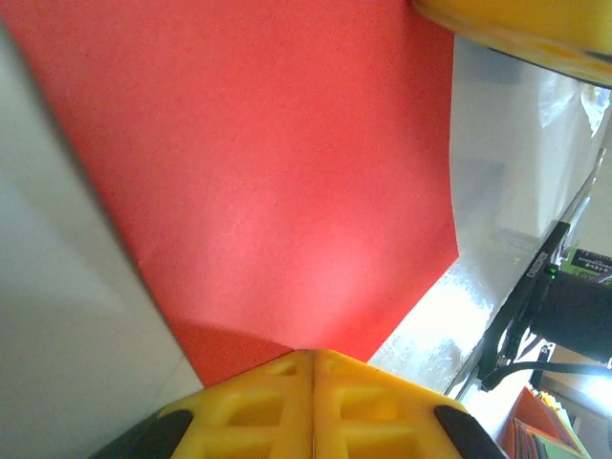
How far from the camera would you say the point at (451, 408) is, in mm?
Roughly 63 millimetres
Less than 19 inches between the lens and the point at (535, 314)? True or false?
True
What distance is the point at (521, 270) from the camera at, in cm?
Roughly 30.1 centimetres
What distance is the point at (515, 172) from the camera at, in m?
Roughly 0.194 metres
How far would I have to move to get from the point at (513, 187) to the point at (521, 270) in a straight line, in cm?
Roughly 13.1 centimetres
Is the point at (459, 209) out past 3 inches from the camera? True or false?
True
